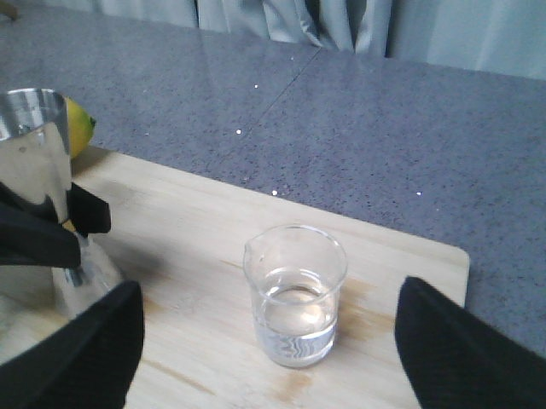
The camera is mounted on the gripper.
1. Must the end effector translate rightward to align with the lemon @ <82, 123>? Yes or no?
No.
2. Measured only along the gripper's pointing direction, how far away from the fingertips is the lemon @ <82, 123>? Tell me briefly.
Estimated 24.1 cm.
